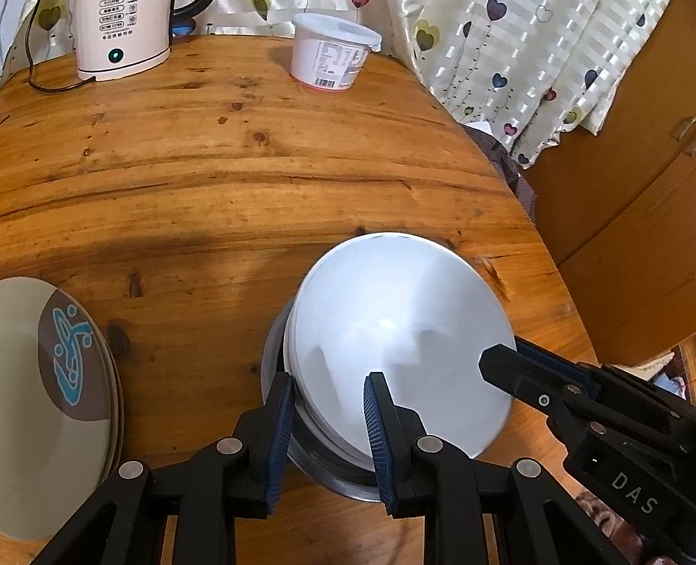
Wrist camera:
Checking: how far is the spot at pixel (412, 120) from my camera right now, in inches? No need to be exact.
16 inches

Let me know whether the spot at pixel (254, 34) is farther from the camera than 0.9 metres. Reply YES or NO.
NO

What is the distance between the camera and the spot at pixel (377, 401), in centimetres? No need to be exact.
10 centimetres

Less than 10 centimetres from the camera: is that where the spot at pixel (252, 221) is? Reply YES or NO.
NO

